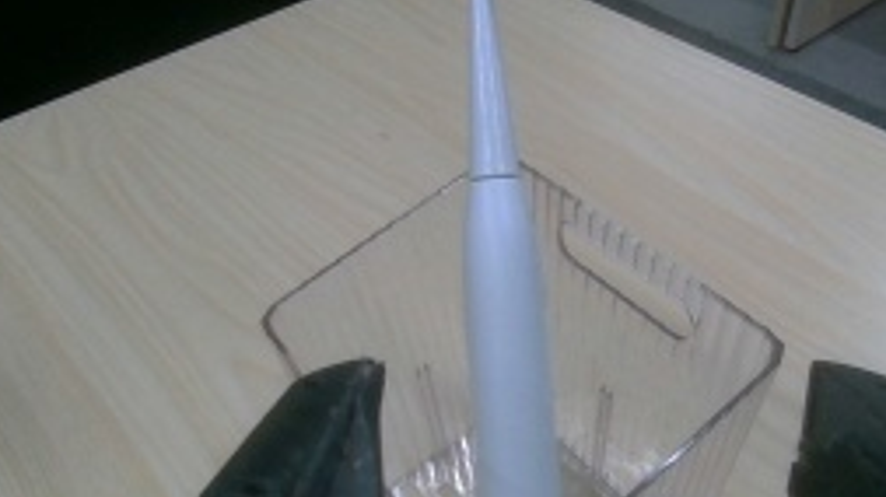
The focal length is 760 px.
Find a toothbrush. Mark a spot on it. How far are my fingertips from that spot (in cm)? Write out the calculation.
Where the fingertips would meet: pixel (580, 404), depth ~ 11.2 cm
Toothbrush: pixel (520, 484), depth ~ 22.1 cm
Ahead = object depth - fingertip depth = 22.1 - 11.2 = 10.9 cm
Right of the fingertips ~ -0.9 cm
Down from the fingertips ~ 3.0 cm
Distance = sqrt(ahead**2 + right**2 + down**2) = sqrt(10.9**2 + (-0.9)**2 + 3.0**2) = 11.3 cm
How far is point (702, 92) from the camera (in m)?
0.459
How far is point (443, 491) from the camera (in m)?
0.291
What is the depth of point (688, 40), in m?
1.667
